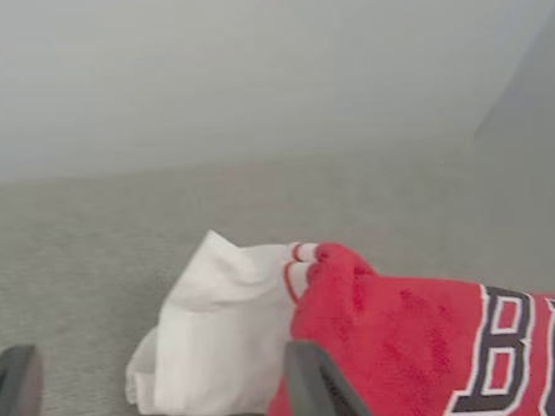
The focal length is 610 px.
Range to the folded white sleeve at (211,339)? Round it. Roughly 26 cm
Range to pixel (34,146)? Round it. Roughly 50 cm
